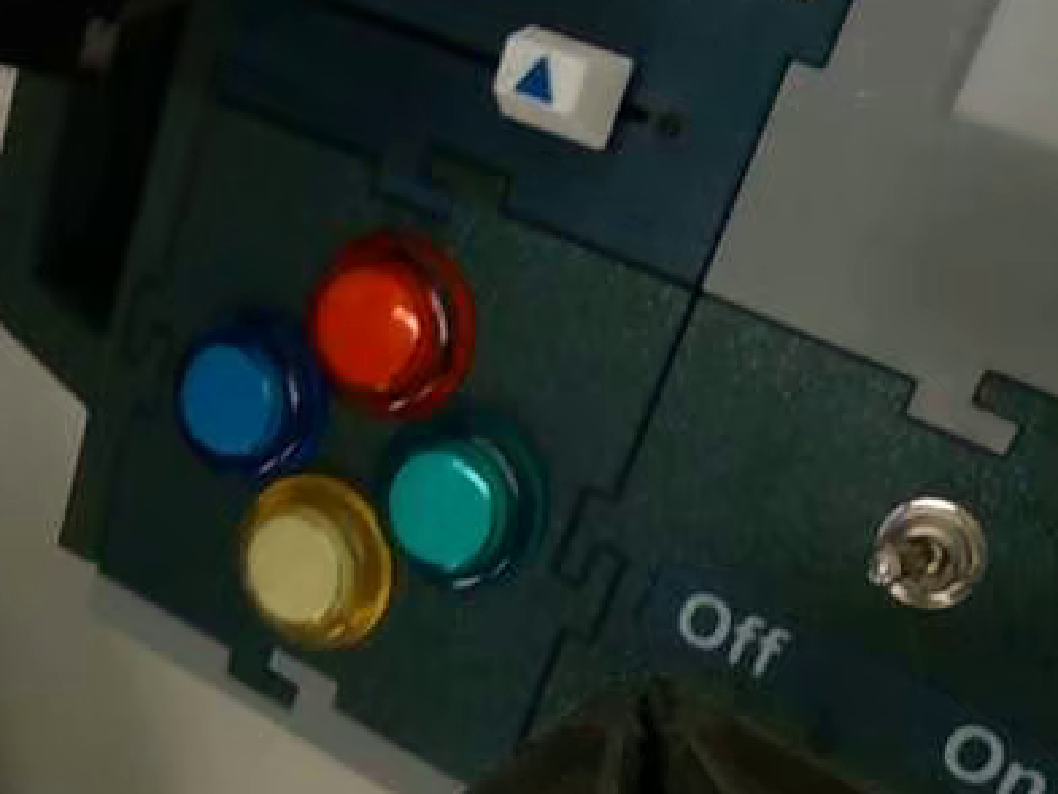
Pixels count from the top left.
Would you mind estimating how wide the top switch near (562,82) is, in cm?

approximately 1.4 centimetres

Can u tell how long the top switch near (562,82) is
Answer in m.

approximately 0.019 metres

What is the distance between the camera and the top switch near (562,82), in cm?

approximately 17.3 centimetres

